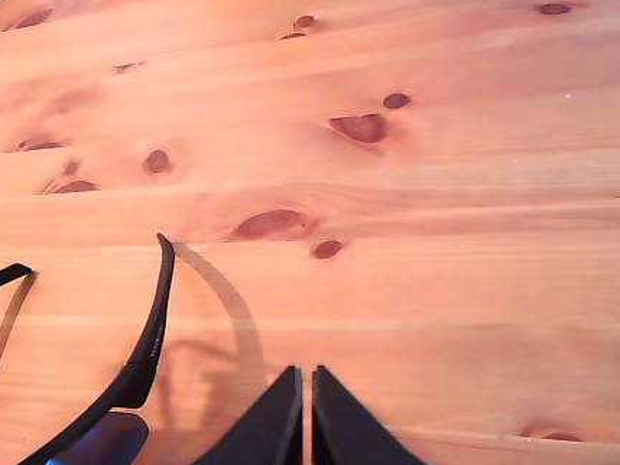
Find the real distance, not the image one, between the surface at (46, 62) and the surface at (405, 97). Report lengths in centimetres.
34.8 cm.
Find the real distance, not the image one, between the surface at (64, 122) and the surface at (146, 448). Report lengths in centimetres.
29.9 cm.
Find the real distance, not the image one, between the surface at (437, 293) and the surface at (545, 244). Report lengths in centimetres.
5.1 cm.
Depth comparison between the surface at (46, 62) and the surface at (64, 122): which is farther?
The surface at (46, 62).
From this vantage point, how far off is the surface at (405, 97)? Report lengths in centimetres.
38.2 cm.
I want to know how far the surface at (545, 244) is from the camera. Report lengths in centimetres.
28.4 cm.
